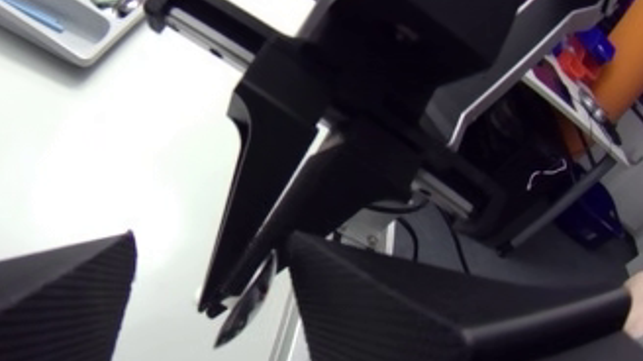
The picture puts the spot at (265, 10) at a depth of 72.1 centimeters.
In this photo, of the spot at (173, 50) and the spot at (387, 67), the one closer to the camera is the spot at (387, 67).
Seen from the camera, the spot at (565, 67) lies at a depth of 173.2 centimeters.
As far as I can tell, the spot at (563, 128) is 170.2 centimeters from the camera.
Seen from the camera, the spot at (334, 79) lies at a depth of 15.0 centimeters.
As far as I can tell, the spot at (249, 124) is 14.2 centimeters from the camera.
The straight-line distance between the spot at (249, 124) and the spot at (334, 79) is 3.3 centimeters.
